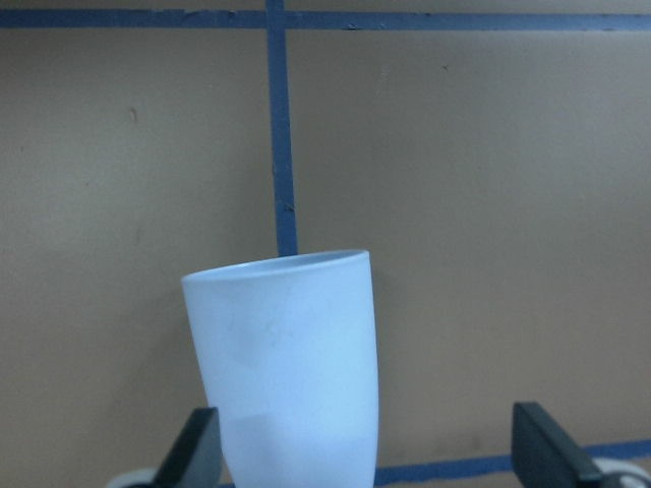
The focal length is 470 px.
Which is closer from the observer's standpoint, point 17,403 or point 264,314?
point 264,314

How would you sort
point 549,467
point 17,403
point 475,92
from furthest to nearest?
point 475,92
point 17,403
point 549,467

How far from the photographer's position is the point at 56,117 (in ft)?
0.77

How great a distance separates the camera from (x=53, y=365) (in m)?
0.23

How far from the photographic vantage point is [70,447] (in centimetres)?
22.3

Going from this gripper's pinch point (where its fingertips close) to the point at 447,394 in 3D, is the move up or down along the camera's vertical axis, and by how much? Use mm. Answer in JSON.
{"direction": "down", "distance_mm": 20}

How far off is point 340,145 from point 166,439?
17.1 cm

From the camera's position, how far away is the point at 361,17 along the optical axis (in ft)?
0.84

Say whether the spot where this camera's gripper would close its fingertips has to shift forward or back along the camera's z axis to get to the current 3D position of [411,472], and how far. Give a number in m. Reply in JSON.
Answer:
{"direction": "forward", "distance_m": 0.081}

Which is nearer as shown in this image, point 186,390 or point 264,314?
point 264,314

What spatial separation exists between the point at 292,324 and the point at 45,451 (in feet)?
0.50

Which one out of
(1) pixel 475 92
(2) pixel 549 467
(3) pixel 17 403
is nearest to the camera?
(2) pixel 549 467

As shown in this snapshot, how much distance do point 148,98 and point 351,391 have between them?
175 mm

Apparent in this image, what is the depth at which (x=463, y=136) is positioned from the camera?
258 mm

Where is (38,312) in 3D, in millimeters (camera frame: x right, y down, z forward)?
(-139, 32, 226)

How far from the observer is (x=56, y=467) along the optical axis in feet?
0.73

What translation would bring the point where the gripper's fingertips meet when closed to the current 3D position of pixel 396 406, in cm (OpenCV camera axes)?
(2.3, 2.5, 8.3)

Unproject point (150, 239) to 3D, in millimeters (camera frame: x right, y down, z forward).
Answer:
(-88, -3, 235)

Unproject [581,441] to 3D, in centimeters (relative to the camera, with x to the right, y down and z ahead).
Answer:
(13.7, 10.6, 25.3)

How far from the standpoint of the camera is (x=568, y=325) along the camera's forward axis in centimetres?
25.7

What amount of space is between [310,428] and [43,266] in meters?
0.15

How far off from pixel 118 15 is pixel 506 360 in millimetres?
270

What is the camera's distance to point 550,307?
257 mm

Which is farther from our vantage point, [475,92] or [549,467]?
[475,92]

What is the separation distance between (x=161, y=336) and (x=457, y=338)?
15.1 centimetres

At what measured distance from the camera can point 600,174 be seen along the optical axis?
0.27m

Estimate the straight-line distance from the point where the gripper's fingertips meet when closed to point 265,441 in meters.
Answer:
0.04
